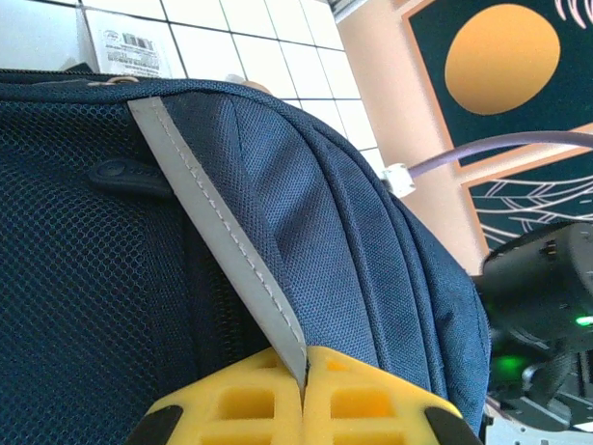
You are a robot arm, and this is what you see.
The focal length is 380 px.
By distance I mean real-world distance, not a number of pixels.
**how far between the spot at pixel <98, 346> and the spot at pixel <178, 409>
A rough figure will do.**
Looks like 4 cm.

**Does the spot at pixel <370, 66> lie farther from the camera than the spot at pixel <20, 209>? (Y/N)**
Y

**For the spot at pixel <399, 408> and the spot at pixel <335, 117>, which is farther from the camera?**
the spot at pixel <335, 117>

**the depth at the spot at pixel <178, 409>? A rough figure will do.**
The camera is 6 cm from the spot at pixel <178, 409>.

**what depth is the spot at pixel <34, 287> at
A rough figure will do.**
The camera is 9 cm from the spot at pixel <34, 287>.

**From the camera, how far is the spot at pixel <98, 346>? A rough figure will do.**
Estimated at 9 cm.

